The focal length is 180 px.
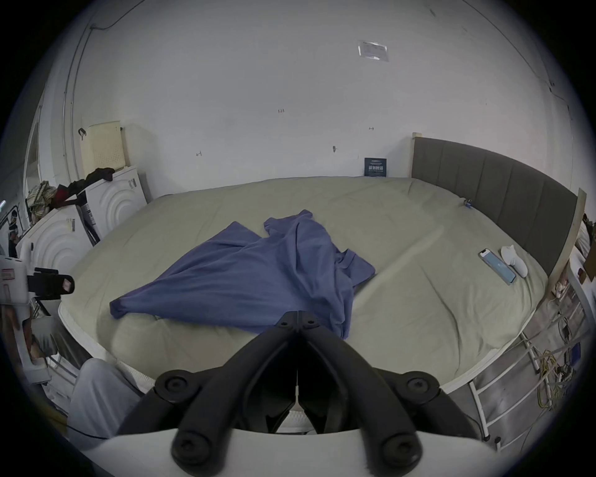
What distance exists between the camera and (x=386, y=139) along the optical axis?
1.025 m

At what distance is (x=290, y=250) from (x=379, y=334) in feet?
0.767

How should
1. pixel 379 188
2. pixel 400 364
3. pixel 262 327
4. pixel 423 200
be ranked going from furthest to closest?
pixel 379 188 → pixel 423 200 → pixel 262 327 → pixel 400 364

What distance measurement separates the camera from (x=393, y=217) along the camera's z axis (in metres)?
0.526

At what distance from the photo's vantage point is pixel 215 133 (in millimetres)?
1010

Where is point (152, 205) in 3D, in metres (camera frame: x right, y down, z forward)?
(-1.017, -0.231, 0.942)

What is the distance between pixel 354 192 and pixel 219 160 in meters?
0.962

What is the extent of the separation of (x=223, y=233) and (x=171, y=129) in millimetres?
1204

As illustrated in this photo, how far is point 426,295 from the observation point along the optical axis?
10.74 inches

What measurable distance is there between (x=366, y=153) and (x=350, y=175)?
0.204m

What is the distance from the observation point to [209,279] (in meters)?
0.339

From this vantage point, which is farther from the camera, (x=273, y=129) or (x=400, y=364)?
(x=273, y=129)

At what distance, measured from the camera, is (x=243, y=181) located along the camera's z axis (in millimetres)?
1201

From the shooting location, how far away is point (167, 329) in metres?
0.241

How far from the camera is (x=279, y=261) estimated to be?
373 mm

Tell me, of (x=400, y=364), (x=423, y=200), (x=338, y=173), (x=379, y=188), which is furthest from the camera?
(x=338, y=173)

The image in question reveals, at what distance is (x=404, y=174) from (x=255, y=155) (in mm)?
1125

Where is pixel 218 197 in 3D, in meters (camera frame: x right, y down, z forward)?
(-0.427, -0.220, 0.866)

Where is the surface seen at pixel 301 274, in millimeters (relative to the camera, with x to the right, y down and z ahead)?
(6, 67, 322)

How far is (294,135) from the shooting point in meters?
1.041

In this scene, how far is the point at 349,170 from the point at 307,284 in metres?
1.085

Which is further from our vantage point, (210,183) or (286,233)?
(210,183)

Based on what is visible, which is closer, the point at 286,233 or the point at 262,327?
the point at 262,327
